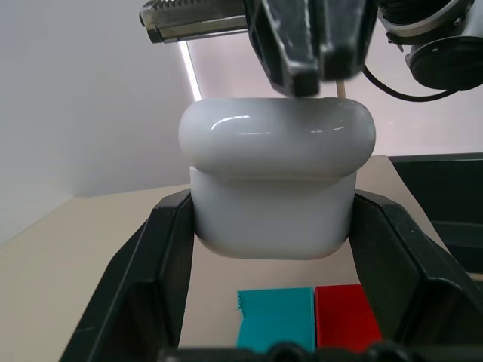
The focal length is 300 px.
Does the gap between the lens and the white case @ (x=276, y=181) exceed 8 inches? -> No
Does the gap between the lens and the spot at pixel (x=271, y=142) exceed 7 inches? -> No
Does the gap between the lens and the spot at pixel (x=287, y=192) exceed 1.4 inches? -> Yes
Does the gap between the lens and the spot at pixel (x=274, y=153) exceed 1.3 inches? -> Yes
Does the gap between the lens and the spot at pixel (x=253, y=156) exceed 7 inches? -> No
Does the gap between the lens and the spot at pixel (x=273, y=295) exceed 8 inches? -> Yes
